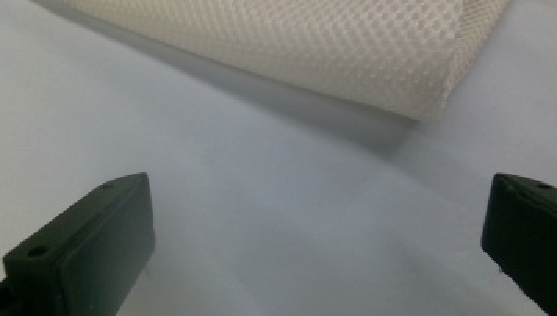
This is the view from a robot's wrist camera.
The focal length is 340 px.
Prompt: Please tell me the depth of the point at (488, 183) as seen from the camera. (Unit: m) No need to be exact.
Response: I'd say 0.13 metres.

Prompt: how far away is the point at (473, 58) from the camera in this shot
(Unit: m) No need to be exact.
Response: Approximately 0.16 metres.

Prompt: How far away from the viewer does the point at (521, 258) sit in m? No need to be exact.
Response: Roughly 0.07 metres.

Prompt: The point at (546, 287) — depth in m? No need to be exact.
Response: It's roughly 0.07 metres from the lens.

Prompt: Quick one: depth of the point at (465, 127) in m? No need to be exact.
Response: Looks like 0.15 metres.

